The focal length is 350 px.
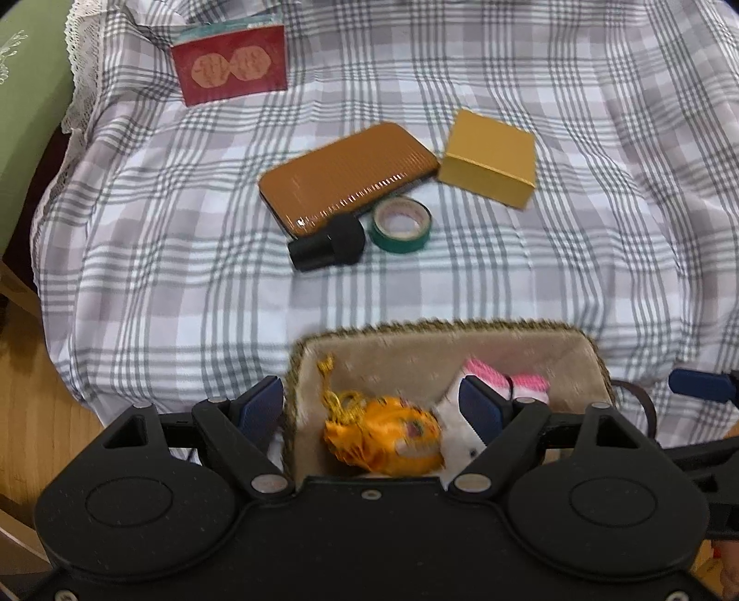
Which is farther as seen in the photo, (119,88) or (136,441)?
(119,88)

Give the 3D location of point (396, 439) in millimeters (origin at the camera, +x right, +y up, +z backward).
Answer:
(15, -88, -209)

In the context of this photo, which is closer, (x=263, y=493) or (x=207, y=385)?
(x=263, y=493)

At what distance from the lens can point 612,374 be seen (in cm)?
26.0

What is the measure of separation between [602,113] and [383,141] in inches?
12.67

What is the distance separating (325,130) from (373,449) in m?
0.301

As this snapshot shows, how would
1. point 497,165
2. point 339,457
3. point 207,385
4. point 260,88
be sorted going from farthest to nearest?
point 260,88
point 497,165
point 207,385
point 339,457

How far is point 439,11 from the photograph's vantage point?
314 mm

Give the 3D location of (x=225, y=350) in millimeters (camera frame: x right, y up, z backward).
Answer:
(-105, -34, -227)

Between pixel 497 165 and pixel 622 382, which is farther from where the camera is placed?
pixel 497 165

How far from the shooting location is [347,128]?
1.074 ft

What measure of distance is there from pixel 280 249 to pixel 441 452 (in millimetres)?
189

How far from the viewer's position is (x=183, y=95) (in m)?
0.327

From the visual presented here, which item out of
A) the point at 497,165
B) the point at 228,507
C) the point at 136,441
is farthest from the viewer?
the point at 497,165

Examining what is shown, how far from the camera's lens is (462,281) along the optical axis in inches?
9.83

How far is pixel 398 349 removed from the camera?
22.7 centimetres

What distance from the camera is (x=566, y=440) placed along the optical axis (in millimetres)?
84

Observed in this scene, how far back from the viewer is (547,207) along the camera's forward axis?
0.295 m

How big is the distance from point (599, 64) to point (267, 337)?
0.539 m

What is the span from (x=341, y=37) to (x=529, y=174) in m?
0.312

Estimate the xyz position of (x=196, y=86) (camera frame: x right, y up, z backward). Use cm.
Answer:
(-21.8, 26.6, -32.2)

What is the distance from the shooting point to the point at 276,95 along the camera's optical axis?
354 millimetres

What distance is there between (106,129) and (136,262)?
190 mm
